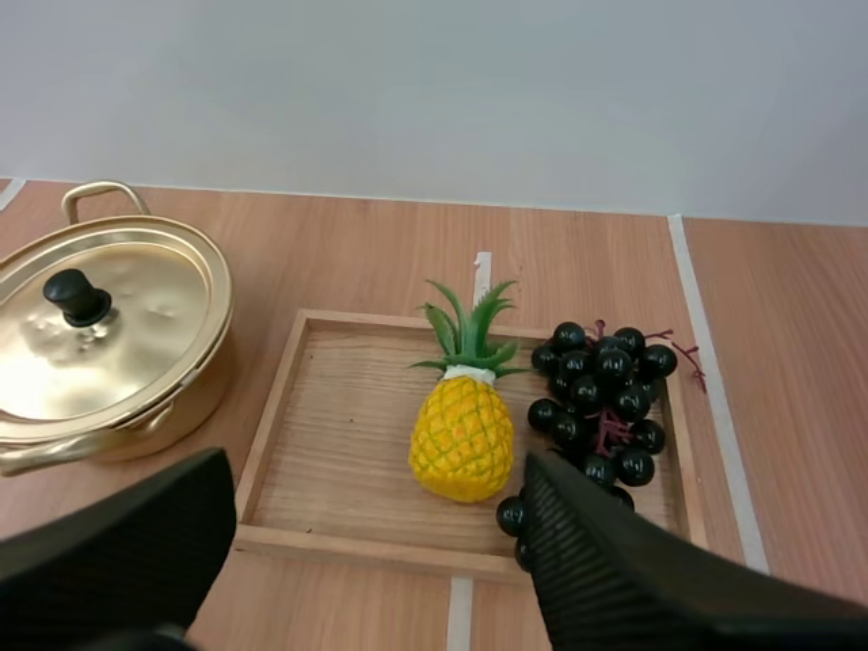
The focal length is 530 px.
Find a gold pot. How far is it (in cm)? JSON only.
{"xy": [115, 304], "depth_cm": 31.4}
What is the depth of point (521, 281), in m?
0.418
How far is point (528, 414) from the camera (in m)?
0.322
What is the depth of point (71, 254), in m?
0.350
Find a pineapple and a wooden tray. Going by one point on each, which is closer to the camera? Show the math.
Pineapple: pixel (463, 434), depth ≈ 27.1 cm
Wooden tray: pixel (330, 491), depth ≈ 31.3 cm
Depths: 27.1 < 31.3
Answer: pineapple
